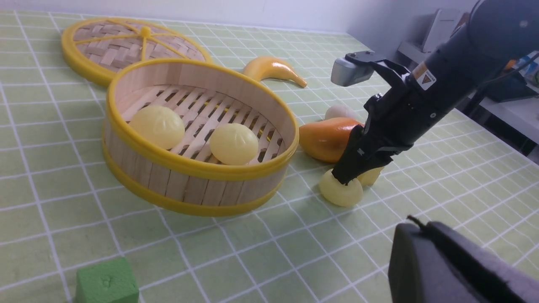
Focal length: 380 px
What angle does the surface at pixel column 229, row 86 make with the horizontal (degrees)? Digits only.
87

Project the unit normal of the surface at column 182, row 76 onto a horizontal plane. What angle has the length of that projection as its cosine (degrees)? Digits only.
1

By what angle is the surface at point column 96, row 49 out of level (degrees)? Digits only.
15

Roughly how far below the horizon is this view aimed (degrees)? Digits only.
33

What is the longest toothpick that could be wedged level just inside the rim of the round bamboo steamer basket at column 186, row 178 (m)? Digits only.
0.21

